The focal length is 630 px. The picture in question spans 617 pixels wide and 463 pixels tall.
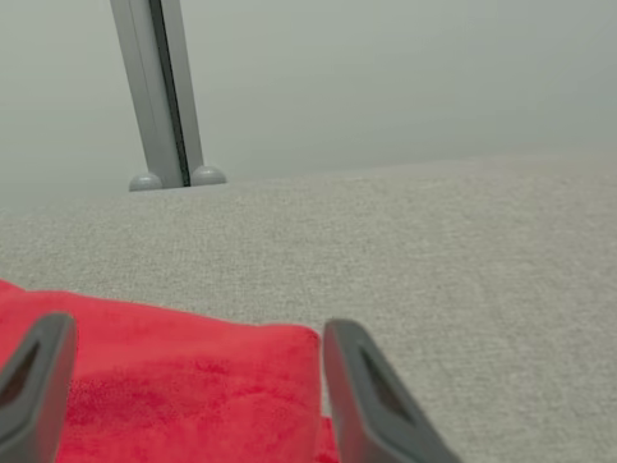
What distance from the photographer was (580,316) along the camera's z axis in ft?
0.89

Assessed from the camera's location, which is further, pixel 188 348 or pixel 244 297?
pixel 244 297

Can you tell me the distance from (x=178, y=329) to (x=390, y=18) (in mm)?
515

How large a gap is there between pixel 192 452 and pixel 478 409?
0.11 m

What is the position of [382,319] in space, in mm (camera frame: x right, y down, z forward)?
(31, 37, 270)

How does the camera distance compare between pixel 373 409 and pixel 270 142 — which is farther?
pixel 270 142

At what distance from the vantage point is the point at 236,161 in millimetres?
708

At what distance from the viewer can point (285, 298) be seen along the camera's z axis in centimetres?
28.4

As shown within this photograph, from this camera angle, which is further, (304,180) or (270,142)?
(270,142)

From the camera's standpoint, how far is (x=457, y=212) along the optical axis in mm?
354

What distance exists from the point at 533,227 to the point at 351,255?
0.09m

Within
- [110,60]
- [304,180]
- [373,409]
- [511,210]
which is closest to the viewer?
[373,409]

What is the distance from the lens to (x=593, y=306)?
0.28 metres

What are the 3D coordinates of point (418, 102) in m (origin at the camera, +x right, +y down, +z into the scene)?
(0.109, -0.129, 0.683)

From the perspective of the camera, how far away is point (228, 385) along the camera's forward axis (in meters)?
0.16

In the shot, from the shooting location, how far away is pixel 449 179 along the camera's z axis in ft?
1.31

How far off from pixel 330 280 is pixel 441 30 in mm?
428

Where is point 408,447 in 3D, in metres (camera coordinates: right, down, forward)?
(0.013, 0.027, 0.080)

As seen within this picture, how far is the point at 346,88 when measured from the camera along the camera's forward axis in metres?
0.67

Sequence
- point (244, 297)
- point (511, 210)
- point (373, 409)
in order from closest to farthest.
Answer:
point (373, 409) < point (244, 297) < point (511, 210)

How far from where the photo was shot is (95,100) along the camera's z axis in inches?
25.87

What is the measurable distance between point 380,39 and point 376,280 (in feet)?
1.36
